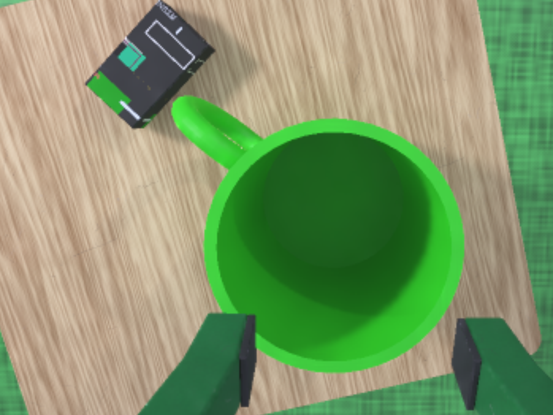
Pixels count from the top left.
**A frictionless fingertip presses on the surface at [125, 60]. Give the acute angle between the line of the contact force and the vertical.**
Around 0°

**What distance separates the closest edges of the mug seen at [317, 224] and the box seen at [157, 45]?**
Around 0.030 m

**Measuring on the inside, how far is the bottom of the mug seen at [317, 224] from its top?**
Around 0.118 m

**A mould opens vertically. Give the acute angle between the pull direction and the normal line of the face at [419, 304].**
Around 90°

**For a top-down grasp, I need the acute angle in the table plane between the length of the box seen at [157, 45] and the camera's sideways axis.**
Around 47°

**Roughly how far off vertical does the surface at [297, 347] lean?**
Around 1°

